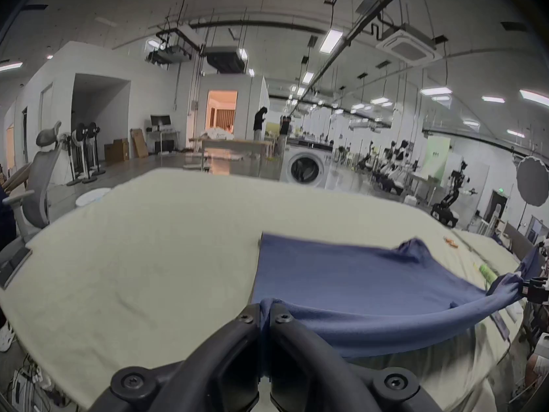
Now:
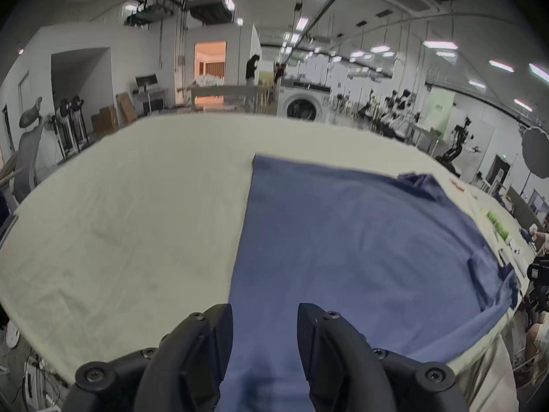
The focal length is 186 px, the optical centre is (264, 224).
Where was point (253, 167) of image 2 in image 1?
[260, 247]
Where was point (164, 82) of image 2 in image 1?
[176, 124]
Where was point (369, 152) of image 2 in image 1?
[366, 222]
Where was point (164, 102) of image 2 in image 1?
[174, 143]
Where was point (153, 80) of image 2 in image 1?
[166, 120]
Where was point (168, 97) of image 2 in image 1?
[179, 139]
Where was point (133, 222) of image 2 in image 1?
[156, 299]
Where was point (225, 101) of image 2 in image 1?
[232, 151]
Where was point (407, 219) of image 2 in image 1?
[393, 297]
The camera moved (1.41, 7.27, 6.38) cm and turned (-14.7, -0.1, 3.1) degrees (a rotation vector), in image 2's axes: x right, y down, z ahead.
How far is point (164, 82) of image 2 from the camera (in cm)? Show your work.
Match in image 1: (176, 124)
Lens distortion: too large to triangulate
Depth ≈ 438.3 cm
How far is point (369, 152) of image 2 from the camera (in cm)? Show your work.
Match in image 1: (366, 222)
Lens distortion: too large to triangulate
Depth ≈ 63.1 cm
